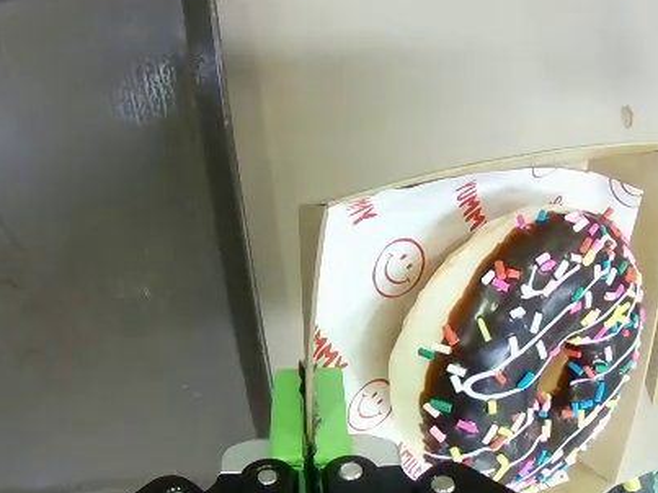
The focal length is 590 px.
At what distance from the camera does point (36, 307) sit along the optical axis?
32.8 cm

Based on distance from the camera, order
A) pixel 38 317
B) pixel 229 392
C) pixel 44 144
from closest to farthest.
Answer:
pixel 44 144, pixel 38 317, pixel 229 392

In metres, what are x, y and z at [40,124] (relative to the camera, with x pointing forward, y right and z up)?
(0.291, -0.157, 0.065)

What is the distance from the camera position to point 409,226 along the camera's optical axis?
15.1cm

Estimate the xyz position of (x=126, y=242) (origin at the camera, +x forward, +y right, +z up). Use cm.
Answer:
(32.2, -11.4, 0.2)

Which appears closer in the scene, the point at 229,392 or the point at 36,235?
the point at 36,235

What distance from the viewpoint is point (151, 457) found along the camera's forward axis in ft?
1.260

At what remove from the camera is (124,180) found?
31.0 centimetres

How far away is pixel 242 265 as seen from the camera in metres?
0.333

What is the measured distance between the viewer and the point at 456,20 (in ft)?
1.037

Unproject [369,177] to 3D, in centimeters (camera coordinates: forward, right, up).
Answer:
(34.1, 2.4, 4.0)

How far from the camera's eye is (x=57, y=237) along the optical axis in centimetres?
31.5

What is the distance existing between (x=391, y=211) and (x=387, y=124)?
0.193m

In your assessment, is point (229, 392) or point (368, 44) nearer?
point (368, 44)

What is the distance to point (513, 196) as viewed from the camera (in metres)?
0.159

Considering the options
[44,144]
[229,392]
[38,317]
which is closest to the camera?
[44,144]

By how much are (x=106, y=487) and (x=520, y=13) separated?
423 mm

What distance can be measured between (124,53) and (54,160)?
2.80 inches

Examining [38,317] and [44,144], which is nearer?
[44,144]

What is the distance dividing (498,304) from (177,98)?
0.216m

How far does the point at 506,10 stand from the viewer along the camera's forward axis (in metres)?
0.319

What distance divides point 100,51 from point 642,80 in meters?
0.339

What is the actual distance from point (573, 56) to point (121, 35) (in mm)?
268
